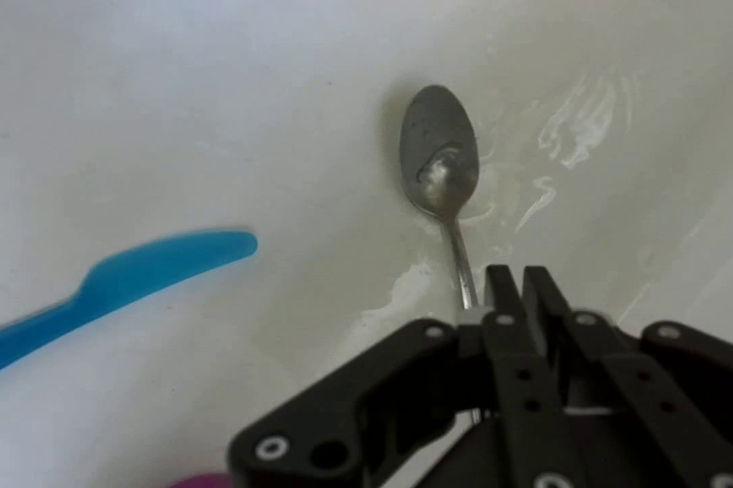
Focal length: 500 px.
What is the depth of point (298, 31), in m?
0.23
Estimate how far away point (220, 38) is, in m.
0.22
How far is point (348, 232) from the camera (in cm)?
24.9
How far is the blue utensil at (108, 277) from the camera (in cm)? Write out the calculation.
Actual size ≈ 2.3 cm
Endpoints: (101, 261), (122, 307)
Size in the image = √((122 − 101)² + (307 − 261)²) = 51 px
Distance from the camera = focal length × actual size / size in the image = 500 × 2.3 / 51 = 22.5 cm
